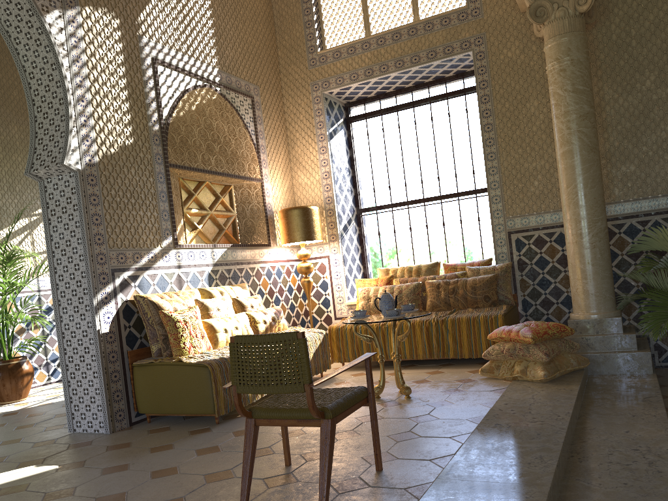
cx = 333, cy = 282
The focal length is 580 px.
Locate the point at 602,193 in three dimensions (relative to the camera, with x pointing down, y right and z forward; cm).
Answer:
(-126, 378, 813)

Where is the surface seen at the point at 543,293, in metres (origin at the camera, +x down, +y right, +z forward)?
(0.18, 3.37, 9.27)

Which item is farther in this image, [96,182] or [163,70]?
[163,70]

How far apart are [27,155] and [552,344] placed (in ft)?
35.0

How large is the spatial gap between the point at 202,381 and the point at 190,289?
2.07 meters

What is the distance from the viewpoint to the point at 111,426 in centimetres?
682

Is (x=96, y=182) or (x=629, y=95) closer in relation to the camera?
(x=96, y=182)

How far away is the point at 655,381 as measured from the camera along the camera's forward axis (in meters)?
7.06

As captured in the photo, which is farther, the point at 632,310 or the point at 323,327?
the point at 323,327

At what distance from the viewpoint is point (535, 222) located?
9.26 m

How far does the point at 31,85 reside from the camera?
6.92 m

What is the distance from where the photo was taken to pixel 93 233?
6846 mm

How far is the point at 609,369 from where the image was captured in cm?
773

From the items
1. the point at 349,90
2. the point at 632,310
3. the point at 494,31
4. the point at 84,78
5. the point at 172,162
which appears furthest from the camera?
the point at 349,90

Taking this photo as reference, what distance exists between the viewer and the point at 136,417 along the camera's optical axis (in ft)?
23.5

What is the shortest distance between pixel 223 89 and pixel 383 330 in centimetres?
471

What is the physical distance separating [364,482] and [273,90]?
27.7 feet

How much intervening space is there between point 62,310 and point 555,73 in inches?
288

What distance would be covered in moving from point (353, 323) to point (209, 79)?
4897 millimetres

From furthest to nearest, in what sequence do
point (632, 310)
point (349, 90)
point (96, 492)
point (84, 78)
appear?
point (349, 90) → point (632, 310) → point (84, 78) → point (96, 492)

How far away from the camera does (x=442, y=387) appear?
23.8ft

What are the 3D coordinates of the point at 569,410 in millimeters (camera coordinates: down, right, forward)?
(1239, 2284, 5594)

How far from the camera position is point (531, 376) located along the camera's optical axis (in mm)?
6972
